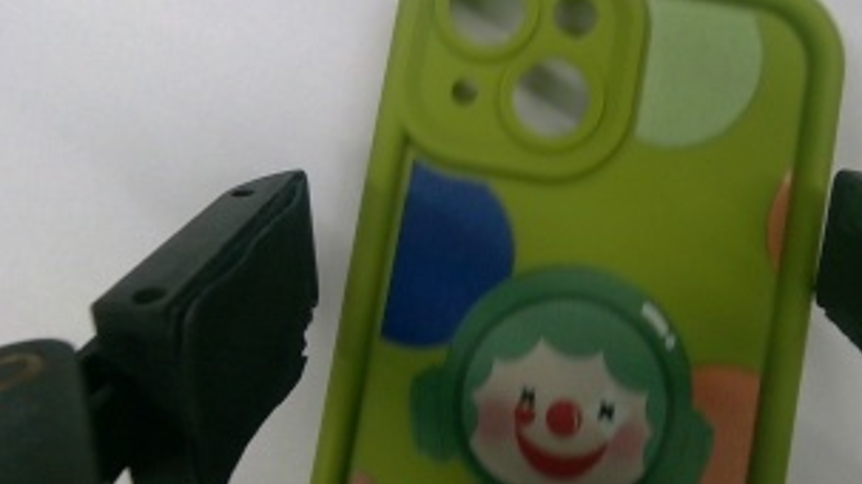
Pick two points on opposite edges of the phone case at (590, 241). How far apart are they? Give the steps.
Real size: about 7.5 cm
Opposite edges: (363, 207), (813, 276)
Size in pixels = sqrt((813 - 363)^2 + (276 - 207)^2) = 455 px
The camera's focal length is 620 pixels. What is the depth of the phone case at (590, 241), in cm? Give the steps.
Depth = focal length * real size / size in pixels = 620 * 7.5 / 455 = 10.2 cm
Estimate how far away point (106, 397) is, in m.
0.059
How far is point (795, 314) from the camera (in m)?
0.101
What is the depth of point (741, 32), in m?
0.103
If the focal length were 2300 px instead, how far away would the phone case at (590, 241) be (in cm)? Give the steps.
Depth = focal length * real size / size in pixels = 2300 * 7.5 / 455 = 37.9 cm
